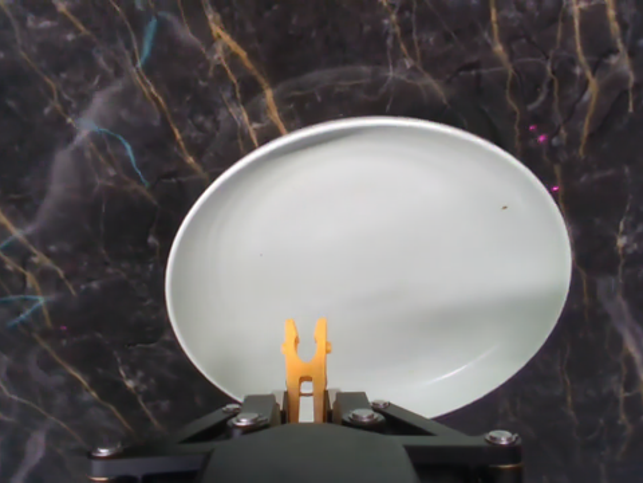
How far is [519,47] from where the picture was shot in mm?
258

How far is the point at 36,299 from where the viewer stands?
1.085ft

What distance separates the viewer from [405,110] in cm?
27.3

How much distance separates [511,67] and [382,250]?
10.7 cm

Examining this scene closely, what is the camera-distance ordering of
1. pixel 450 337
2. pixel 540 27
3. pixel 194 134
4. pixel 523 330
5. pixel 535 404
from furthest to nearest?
1. pixel 535 404
2. pixel 450 337
3. pixel 523 330
4. pixel 194 134
5. pixel 540 27

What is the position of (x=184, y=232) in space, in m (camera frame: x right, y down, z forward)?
(-0.062, -0.004, 0.272)

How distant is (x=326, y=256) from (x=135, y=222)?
0.321 ft

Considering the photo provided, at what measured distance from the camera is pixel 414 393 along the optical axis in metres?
0.358

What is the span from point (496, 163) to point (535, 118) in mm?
34

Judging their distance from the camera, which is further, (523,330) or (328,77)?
(523,330)

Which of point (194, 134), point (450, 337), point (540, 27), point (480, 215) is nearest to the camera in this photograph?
point (540, 27)

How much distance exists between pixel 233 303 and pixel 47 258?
0.324 ft

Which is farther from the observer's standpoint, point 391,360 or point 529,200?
point 391,360

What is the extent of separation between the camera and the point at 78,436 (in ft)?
1.311

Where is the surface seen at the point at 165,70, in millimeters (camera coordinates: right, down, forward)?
(-67, -73, 258)

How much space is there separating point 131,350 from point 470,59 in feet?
0.803

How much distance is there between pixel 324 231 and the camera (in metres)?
0.306

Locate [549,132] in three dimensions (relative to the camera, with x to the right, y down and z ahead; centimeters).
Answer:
(10.6, -5.1, 28.1)

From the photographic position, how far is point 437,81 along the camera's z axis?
26.5cm

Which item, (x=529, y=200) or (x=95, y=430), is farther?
(x=95, y=430)

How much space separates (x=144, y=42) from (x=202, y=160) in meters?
0.058

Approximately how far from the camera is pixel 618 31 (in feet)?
0.840

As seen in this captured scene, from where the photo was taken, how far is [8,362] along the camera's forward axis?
358 millimetres
